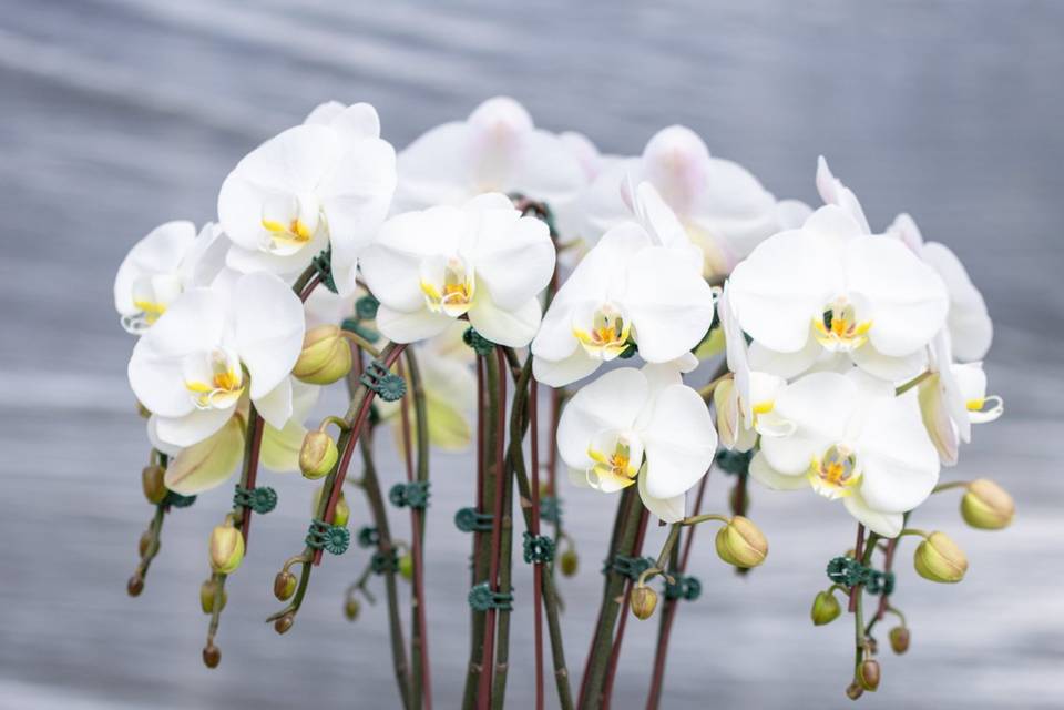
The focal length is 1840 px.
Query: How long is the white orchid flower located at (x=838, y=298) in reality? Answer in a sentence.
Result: The estimate for the length of the white orchid flower located at (x=838, y=298) is 9.7cm.
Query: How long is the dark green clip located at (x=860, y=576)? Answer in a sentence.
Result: A ruler laid along the dark green clip located at (x=860, y=576) would read about 3.1cm.
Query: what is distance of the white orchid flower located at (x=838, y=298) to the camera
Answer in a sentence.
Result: In camera coordinates, the white orchid flower located at (x=838, y=298) has a depth of 83.2cm.
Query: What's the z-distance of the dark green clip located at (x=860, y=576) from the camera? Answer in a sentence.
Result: The z-distance from the camera to the dark green clip located at (x=860, y=576) is 81.9cm.
